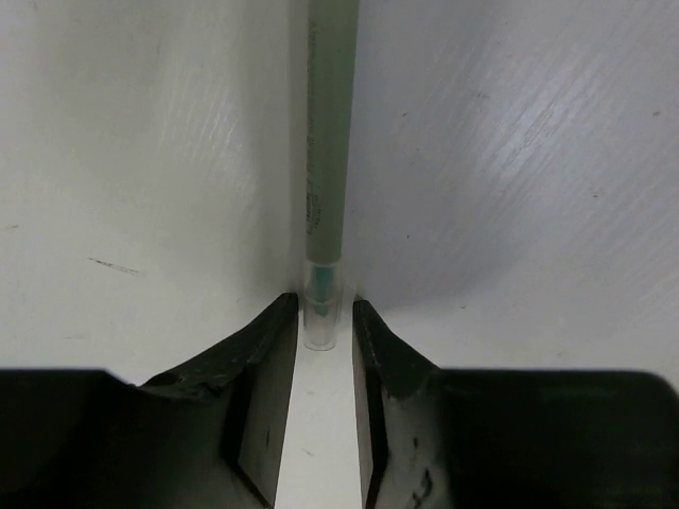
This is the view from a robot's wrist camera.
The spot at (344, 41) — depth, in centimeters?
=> 9.9 cm
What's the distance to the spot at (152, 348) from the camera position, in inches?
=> 6.6 in
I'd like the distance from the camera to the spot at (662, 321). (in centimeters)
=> 15.0 cm
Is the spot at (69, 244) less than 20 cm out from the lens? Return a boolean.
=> True
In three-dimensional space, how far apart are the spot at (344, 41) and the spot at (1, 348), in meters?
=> 0.185 m
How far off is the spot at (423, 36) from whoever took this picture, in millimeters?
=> 99 mm
